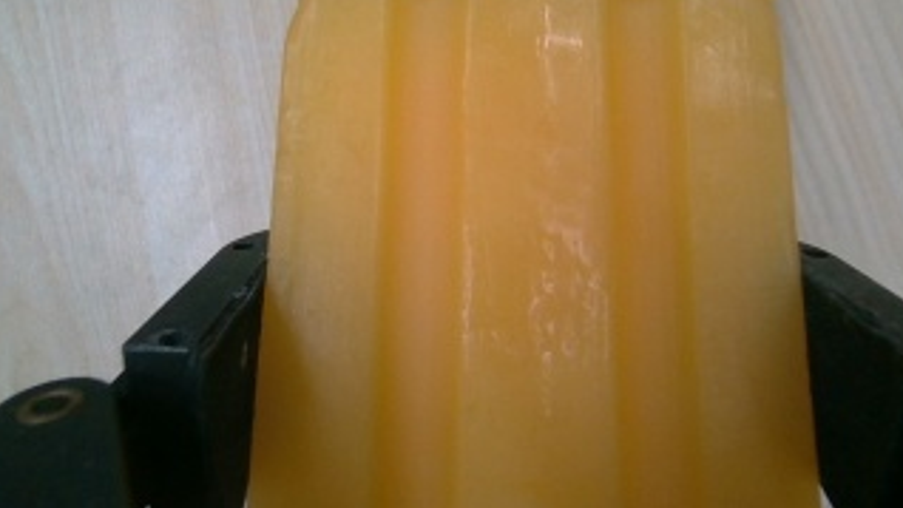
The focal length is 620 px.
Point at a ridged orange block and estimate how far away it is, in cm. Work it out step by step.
Location: (535, 381)
Edge pixels: (271, 263), (796, 263)
Size in the image = 796 - 271 = 525 px
Real size: about 6.6 cm
Distance = focal length * real size / size in the image = 620 * 6.6 / 525 = 7.8 cm
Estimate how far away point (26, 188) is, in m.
0.174
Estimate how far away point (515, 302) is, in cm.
7.5
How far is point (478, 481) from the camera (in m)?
0.071
